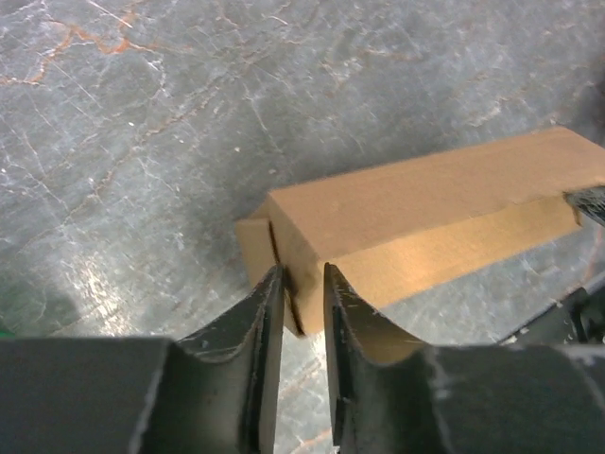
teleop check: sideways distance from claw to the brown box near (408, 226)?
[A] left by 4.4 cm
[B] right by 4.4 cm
B

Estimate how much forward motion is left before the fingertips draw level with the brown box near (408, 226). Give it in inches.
0.7 in

